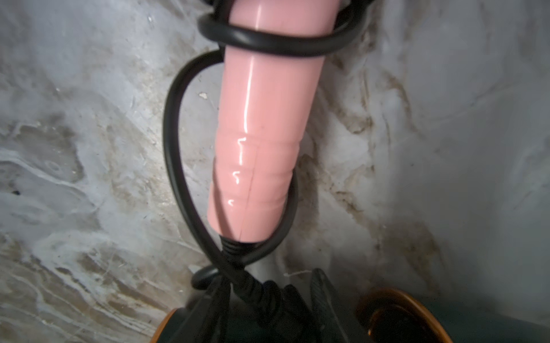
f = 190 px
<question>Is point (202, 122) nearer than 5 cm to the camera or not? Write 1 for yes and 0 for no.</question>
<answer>0</answer>
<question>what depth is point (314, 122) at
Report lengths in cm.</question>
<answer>About 9.7 cm.</answer>
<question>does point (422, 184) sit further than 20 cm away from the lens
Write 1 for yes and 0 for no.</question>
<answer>0</answer>
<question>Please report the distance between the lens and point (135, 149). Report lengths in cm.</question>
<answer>About 10.2 cm.</answer>
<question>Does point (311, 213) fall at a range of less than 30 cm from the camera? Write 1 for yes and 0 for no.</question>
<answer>1</answer>
